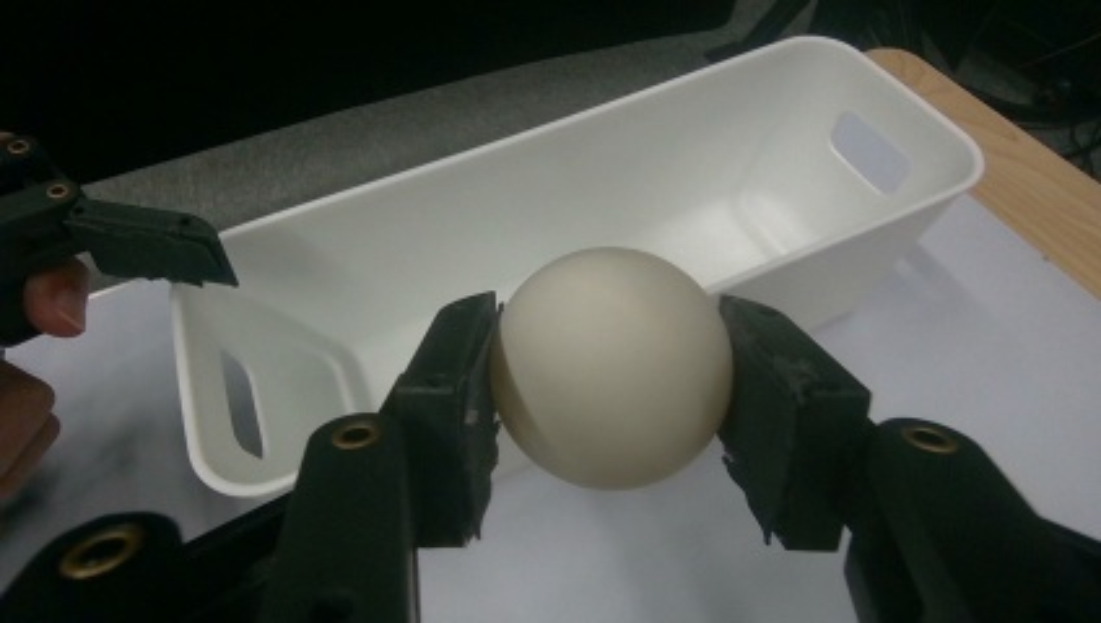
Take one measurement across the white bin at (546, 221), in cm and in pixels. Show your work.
Actual size ≈ 27.6 cm
Opposite edges: (181, 394), (960, 129)
Apparent size = √((960 - 181)² + (394 - 129)²) = 823 px
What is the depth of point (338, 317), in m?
0.251
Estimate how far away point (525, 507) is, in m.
0.235
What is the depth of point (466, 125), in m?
1.300
